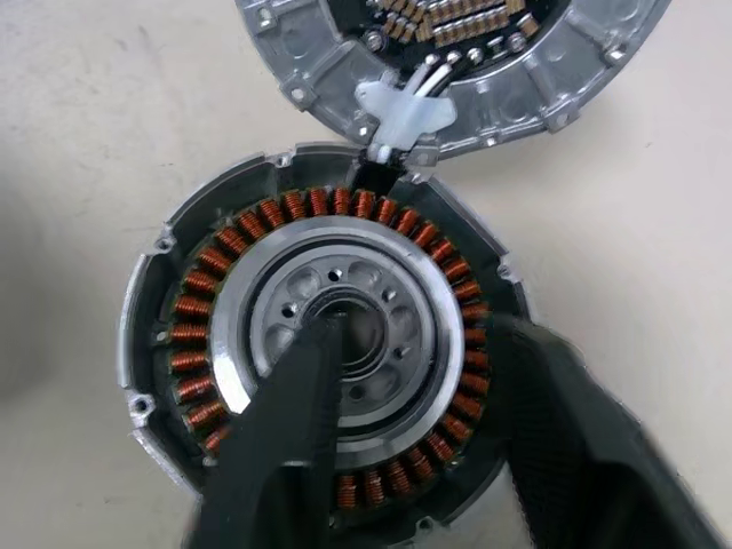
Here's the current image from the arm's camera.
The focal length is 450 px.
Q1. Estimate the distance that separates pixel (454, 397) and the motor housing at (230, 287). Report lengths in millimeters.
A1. 60 millimeters

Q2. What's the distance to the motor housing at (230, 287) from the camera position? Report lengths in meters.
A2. 0.10 meters

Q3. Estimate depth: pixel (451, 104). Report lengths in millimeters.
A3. 108 millimeters

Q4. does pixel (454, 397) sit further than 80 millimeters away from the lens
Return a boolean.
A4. true

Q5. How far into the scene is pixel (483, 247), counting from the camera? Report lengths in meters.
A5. 0.12 meters

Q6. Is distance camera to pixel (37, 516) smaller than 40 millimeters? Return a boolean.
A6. false

